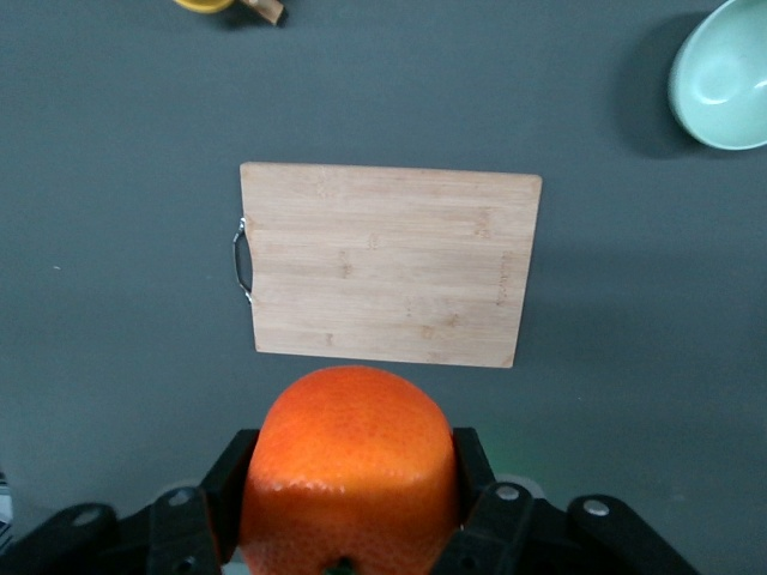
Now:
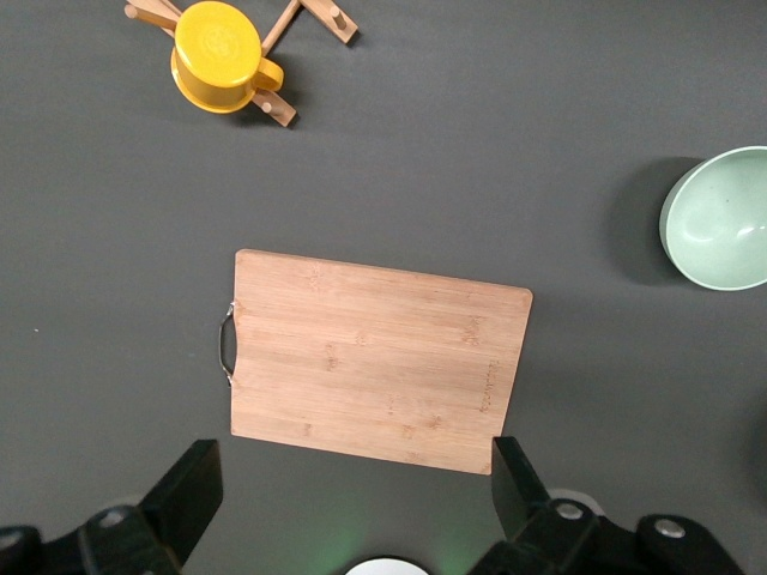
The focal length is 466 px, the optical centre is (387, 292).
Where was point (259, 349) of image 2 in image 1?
[274, 263]
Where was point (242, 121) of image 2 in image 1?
[230, 25]
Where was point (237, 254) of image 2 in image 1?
[242, 167]
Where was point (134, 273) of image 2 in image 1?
[143, 199]
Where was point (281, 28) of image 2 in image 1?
out of view
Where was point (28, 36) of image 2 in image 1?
out of view
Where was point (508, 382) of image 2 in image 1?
[523, 272]
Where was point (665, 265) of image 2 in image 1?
[677, 135]
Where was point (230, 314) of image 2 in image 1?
[242, 230]
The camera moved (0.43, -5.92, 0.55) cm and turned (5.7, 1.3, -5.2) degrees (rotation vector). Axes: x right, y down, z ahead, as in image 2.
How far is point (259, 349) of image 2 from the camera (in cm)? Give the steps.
Same point in image 1: (274, 263)
Lens distortion: small
Corrected for the turn = (274, 263) rotated by (-5.7, -1.3, 5.2) degrees = (264, 299)
Shift in y = 299 - 349 = -50 px
Pixels from centre = 299 - 292 = 7 px
Depth = (focal length × move down - pixels from centre × move ahead) / shift = (466 × (-5.92) - 7 × 0.55) / (-50) = (-2758.72 - 3.85) / (-50) = -2762.57 / (-50) = 55.3 cm
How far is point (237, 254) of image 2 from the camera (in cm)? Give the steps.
Same point in image 1: (242, 167)
Lens distortion: small
Corrected for the turn = (242, 167) rotated by (-5.7, -1.3, 5.2) degrees = (243, 202)
Shift in y = 202 - 254 = -52 px
Pixels from centre = 202 - 292 = -90 px
Depth = (focal length × move down - pixels from centre × move ahead) / shift = (466 × (-5.92) - (-90) × 0.55) / (-52) = (-2758.72 - (-49.5)) / (-52) = -2709.22 / (-52) = 52.1 cm
